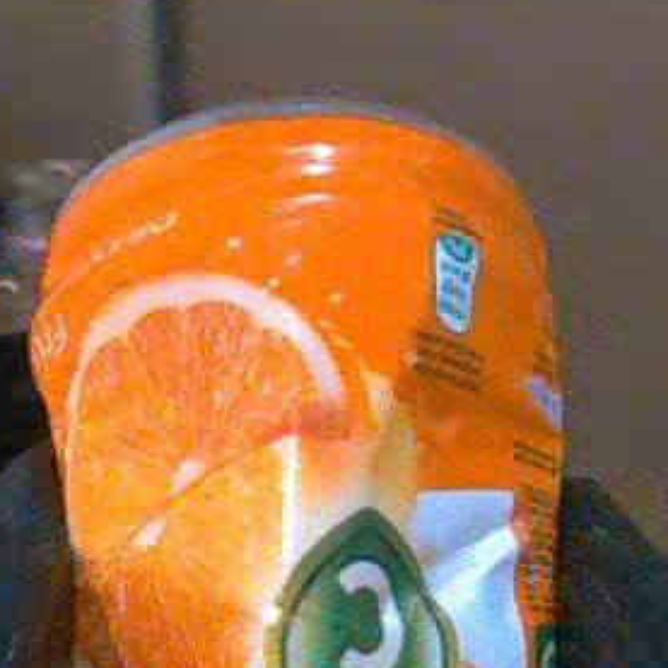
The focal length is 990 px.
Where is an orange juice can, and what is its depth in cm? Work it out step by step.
Position in the image: (297, 358)
Endpoints: (78, 554), (551, 554)
Apparent size = 551 - 78 = 473 px
Actual size ≈ 3.7 cm
Distance = focal length × actual size / apparent size = 990 × 3.7 / 473 = 7.7 cm
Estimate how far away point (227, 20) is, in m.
0.896
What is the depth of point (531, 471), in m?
0.080
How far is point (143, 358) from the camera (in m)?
0.079
